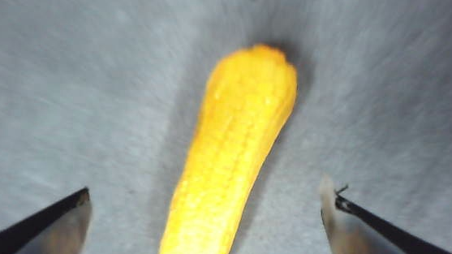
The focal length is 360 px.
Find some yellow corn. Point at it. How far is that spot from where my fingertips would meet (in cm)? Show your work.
Where the fingertips would meet: pixel (208, 198), depth ≈ 13.4 cm
Yellow corn: pixel (248, 101), depth ≈ 16.0 cm
Ahead = object depth − fingertip depth = 16.0 − 13.4 = 2.6 cm
Right of the fingertips ≈ 1.7 cm
Down from the fingertips ≈ -3.8 cm
Total distance = √(ahead² + right² + down²) = √(2.6² + 1.7² + (-3.8)²) = 4.9 cm
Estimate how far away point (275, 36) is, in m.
0.19
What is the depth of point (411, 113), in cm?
18.1
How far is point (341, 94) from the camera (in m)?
0.19
